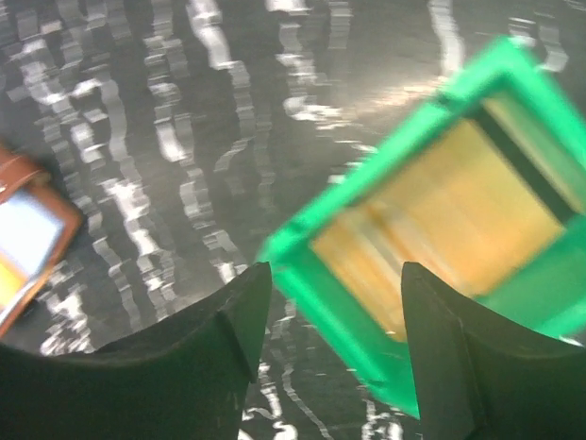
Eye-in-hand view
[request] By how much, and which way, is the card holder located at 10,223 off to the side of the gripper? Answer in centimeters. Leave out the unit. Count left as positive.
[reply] 25.2
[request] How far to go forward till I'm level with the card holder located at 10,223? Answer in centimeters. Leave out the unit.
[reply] 12.4
